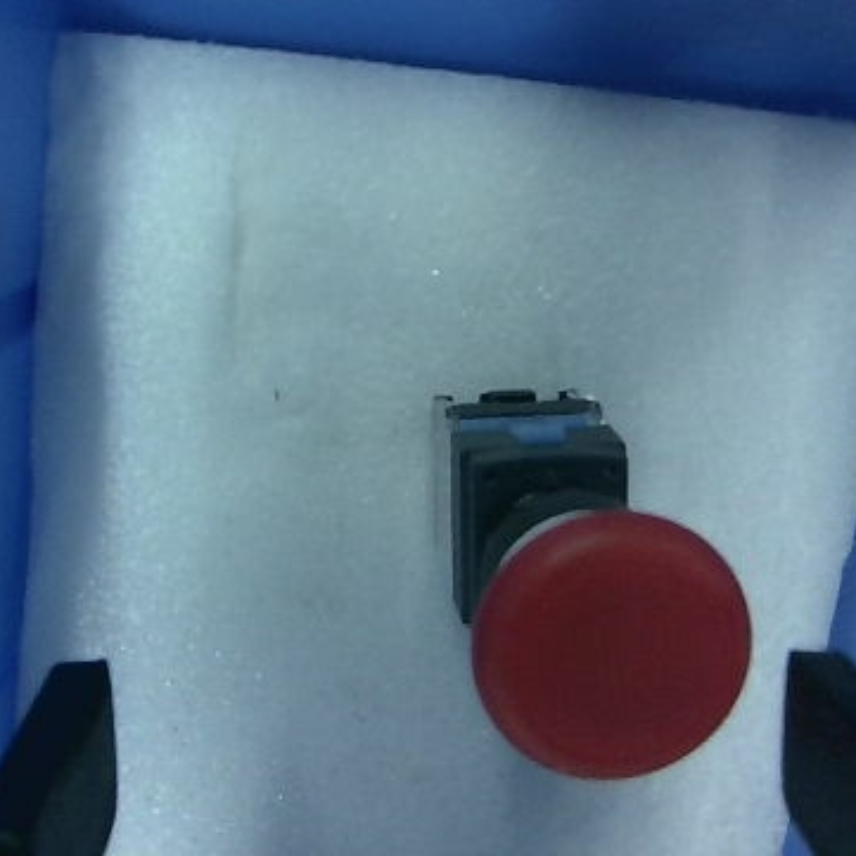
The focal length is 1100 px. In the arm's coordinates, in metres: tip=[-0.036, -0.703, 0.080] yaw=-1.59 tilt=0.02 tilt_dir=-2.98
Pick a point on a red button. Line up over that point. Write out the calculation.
Red button: pixel (610, 653)
Where the gripper would land: (416, 528)
Offset right in the picture ≈ 0.022 m
Offset up in the picture ≈ 0.010 m, after correcting for the viewing angle (in raw pixels, the point is below the landing spot)
Picture right, in the arm's axes = (cos(yaw), sin(yaw)) = (cos(-1.59), sin(-1.59)) = (-0.019, -1.000)
Picture up, in the arm's axes = (-sin(yaw), cos(yaw)) = (1.000, -0.019)
Move = offset right × picture right + offset up × picture up = 0.022 × (-0.019, -1.000) + 0.010 × (1.000, -0.019) = (0.010, -0.022) m
Target = tip + move = (-0.036, -0.703) + (0.010, -0.022) = (-0.026, -0.725) m
Distance to move = √(0.010² + (-0.022)²) = 0.024 m
Lined up to begin with (within 0.02 m)? 0.024 ≥ 0.02, so no
